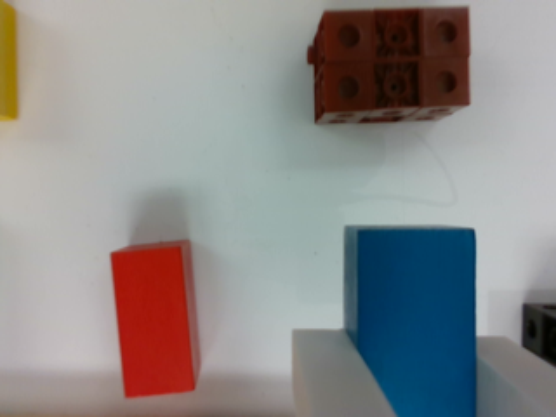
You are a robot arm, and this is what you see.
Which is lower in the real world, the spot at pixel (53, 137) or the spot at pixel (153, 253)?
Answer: Of the spot at pixel (53, 137) and the spot at pixel (153, 253), the spot at pixel (53, 137) is lower.
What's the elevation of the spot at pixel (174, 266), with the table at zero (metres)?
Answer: The spot at pixel (174, 266) is 0.029m above the table.
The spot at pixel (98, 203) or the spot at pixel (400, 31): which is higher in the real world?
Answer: The one that's higher is the spot at pixel (400, 31).
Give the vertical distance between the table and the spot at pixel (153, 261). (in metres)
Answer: Measured up from the table, the spot at pixel (153, 261) is at 0.029m.
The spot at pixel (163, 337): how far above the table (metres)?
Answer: Measured up from the table, the spot at pixel (163, 337) is at 0.029m.
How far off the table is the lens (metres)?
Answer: The lens's height over the table is 0.246m.
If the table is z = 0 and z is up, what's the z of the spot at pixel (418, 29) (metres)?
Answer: The spot at pixel (418, 29) is 0.036m above the table.
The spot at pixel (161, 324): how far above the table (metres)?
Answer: Relative to the table, the height of the spot at pixel (161, 324) is 0.029m.
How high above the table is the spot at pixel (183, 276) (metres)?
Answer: The spot at pixel (183, 276) is 0.028m above the table.
